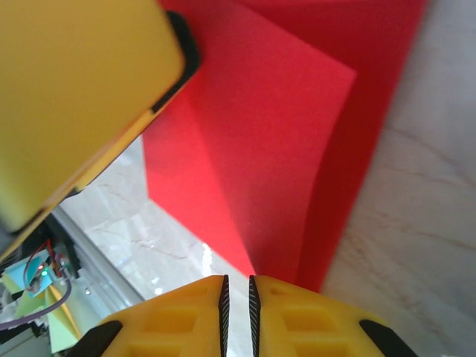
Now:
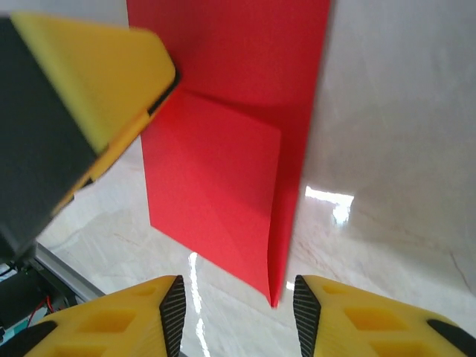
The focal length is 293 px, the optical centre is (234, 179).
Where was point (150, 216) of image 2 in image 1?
[142, 167]
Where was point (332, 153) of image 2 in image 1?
[464, 76]
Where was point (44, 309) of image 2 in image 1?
[45, 251]
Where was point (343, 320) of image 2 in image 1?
on the gripper
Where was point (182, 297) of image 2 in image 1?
on the gripper
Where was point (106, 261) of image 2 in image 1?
[98, 215]
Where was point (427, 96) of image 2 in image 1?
out of view
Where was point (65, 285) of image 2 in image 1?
[65, 232]
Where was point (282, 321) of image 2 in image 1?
hidden
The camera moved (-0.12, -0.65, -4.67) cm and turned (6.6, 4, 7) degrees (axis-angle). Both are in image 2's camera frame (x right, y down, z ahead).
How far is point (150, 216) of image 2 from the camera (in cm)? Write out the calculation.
Same point in image 1: (142, 167)
Lens distortion: small
Corrected for the turn = (142, 167) rotated by (-6.6, -4, -7) degrees = (120, 214)
Disparity in x = 120 - 150 = -30 px
Pixels from centre = 120 - 234 = -114 px
Depth = (focal length · move right - pixels from centre · move ahead) / disparity = (293 · (-0.12) - (-114) · (-4.67)) / (-30) = (-35.16 - 532.38) / (-30) = -567.54 / (-30) = 18.9 cm
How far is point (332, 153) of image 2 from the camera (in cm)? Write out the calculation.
Same point in image 1: (464, 76)
Lens distortion: small
Corrected for the turn = (464, 76) rotated by (-6.6, -4, -7) degrees = (414, 93)
Disparity in x = 414 - 332 = 82 px
Pixels from centre = 414 - 234 = 180 px
Depth = (focal length · move right - pixels from centre · move ahead) / disparity = (293 · (-0.12) - 180 · (-4.67)) / 82 = (-35.16 - (-840.6)) / 82 = 805.44 / 82 = 9.8 cm
